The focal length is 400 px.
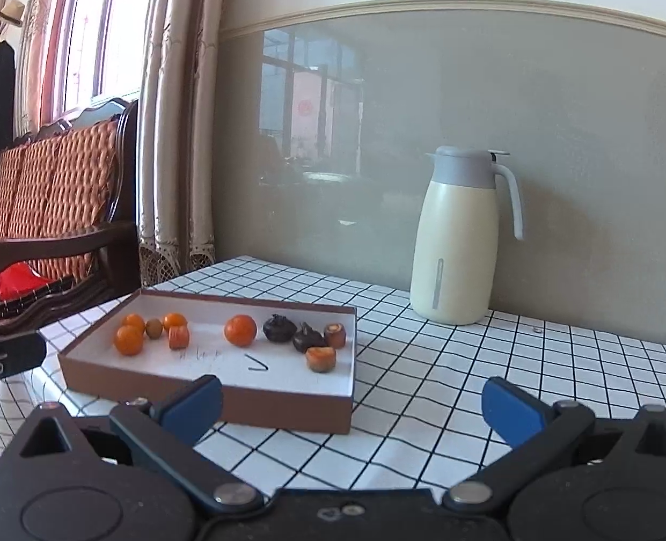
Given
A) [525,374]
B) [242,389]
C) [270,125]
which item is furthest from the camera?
[270,125]

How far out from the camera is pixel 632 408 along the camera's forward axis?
0.372 meters

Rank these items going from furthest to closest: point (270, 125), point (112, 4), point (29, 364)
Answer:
point (112, 4), point (270, 125), point (29, 364)

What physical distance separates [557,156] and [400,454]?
0.545 meters

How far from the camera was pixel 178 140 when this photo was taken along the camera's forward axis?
85.6 cm

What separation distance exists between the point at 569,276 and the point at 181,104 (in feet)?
2.928

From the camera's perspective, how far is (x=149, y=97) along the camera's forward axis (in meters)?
0.817

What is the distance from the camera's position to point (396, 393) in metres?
0.436

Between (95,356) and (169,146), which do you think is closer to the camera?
(95,356)

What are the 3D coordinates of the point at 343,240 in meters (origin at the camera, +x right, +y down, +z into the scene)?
(0.022, -0.061, 0.826)

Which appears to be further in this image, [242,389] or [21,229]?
[21,229]

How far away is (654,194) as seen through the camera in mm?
506

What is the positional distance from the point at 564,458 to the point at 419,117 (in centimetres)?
71.5

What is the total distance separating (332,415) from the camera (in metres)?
0.357

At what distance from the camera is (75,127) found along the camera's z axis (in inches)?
45.20

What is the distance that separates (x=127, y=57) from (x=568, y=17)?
1.485 metres

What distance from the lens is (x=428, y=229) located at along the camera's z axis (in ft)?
1.982

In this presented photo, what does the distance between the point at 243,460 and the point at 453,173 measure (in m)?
0.475

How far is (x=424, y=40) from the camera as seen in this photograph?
650 millimetres

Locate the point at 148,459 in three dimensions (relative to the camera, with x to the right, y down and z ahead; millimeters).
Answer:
(-36, 36, 65)

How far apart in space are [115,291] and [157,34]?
2.194 ft

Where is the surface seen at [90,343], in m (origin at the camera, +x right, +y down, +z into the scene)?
(-0.307, 0.089, 0.431)

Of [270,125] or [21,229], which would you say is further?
[21,229]
